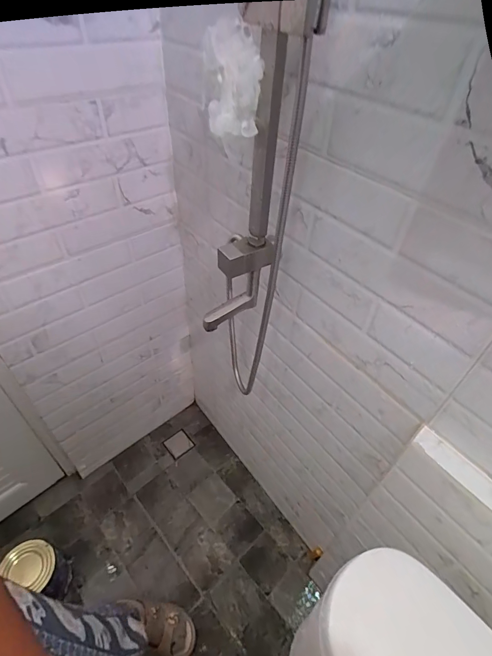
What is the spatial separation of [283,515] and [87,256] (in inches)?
39.53

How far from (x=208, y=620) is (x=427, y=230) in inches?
45.96

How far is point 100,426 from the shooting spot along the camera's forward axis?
3.925 feet

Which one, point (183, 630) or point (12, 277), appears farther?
point (183, 630)

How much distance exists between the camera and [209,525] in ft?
3.928

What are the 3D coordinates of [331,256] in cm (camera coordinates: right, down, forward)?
(13.3, -11.2, 55.7)

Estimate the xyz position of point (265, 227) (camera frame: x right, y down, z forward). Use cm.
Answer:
(3.3, -16.8, 59.8)

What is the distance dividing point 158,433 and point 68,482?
1.126 ft

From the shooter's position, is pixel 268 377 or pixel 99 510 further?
pixel 99 510

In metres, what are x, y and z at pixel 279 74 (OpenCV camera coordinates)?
(0.040, -0.304, 0.431)

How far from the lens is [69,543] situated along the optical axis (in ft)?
3.791

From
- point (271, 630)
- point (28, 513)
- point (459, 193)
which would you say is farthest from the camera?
point (28, 513)

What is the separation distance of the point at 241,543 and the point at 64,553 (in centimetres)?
56.2

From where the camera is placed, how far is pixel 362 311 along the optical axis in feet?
1.819

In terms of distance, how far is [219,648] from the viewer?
38.41 inches

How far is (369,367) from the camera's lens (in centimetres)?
59.4

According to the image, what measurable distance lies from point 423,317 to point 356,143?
0.237 meters

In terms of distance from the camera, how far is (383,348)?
1.801ft

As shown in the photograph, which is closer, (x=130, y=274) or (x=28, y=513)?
(x=130, y=274)

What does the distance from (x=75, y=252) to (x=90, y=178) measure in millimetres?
165

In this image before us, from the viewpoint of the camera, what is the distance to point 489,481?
48.3 cm

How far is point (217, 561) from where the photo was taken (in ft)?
3.686

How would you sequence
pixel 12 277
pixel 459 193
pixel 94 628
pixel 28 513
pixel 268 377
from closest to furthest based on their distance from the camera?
1. pixel 459 193
2. pixel 94 628
3. pixel 12 277
4. pixel 268 377
5. pixel 28 513
